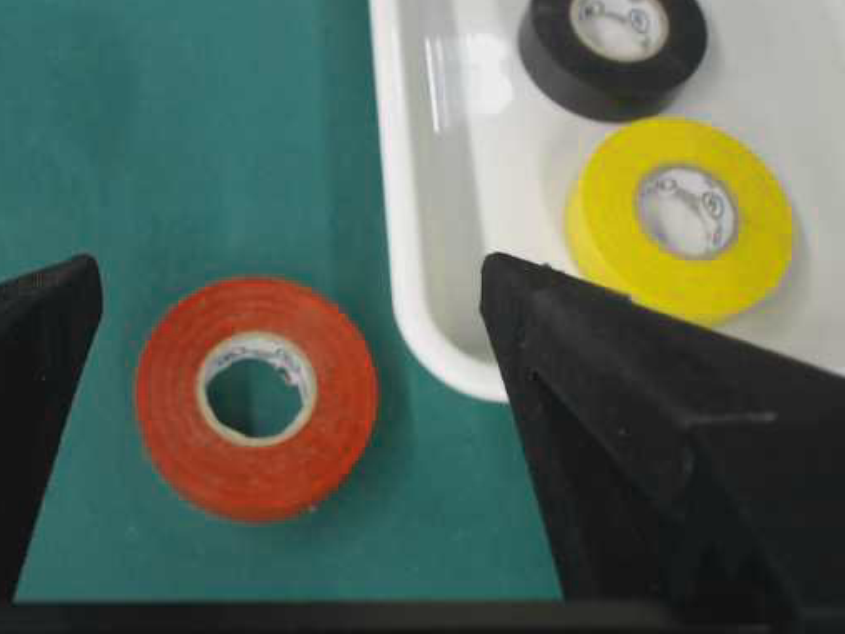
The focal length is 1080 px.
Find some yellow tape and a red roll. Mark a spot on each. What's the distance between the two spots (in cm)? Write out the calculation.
Yellow tape: at (617, 254), depth ≈ 35.7 cm
Red roll: at (250, 479), depth ≈ 31.4 cm
Offset in the image plane ≈ 13.5 cm
Depth offset = 35.7 − 31.4 = 4.3 cm
Distance = √(offset in the image plane² + depth offset²) = √(13.5² + 4.3²) = 14.2 cm
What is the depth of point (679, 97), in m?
0.409
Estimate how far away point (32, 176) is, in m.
0.369
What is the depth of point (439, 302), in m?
0.363
